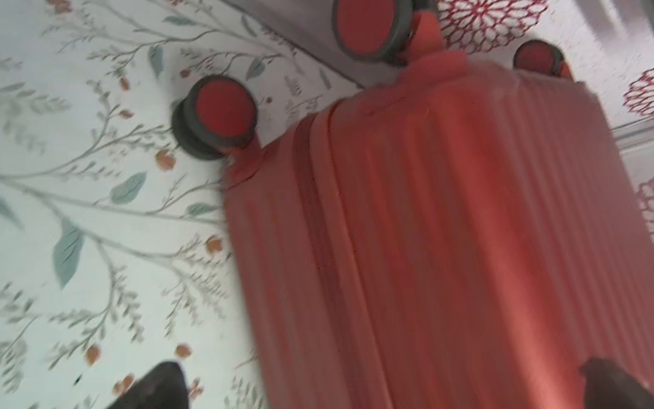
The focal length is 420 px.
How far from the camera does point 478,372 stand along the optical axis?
22.9cm

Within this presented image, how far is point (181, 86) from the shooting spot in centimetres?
37.0

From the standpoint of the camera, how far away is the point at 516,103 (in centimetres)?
24.7

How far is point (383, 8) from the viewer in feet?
0.771

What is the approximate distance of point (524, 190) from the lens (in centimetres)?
22.8

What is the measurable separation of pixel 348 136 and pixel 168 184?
0.154 m

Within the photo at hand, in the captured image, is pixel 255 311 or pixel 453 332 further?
pixel 255 311

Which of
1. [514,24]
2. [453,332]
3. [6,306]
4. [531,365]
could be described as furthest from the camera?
[514,24]

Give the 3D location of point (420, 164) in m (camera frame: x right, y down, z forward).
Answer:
(0.055, -0.022, 0.239)

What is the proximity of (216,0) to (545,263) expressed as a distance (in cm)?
36.8

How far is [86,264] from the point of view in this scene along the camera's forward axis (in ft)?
0.989

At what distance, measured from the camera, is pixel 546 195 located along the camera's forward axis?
0.813 feet

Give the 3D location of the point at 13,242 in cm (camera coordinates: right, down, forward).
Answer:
(-17.5, 1.7, 28.0)

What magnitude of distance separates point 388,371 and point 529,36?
1.474ft

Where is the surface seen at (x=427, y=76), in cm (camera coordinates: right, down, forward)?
(5.9, -7.1, 23.5)

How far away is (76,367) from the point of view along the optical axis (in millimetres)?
289

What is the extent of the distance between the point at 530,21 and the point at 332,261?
40.6cm

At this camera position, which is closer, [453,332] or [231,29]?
[453,332]

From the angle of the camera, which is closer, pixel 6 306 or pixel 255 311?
pixel 6 306

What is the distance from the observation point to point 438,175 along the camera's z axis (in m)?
0.233

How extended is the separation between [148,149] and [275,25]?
0.668 feet

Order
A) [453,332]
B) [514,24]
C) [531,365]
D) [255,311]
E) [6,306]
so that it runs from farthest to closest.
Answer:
[514,24], [255,311], [6,306], [453,332], [531,365]

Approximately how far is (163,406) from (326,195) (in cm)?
19.1
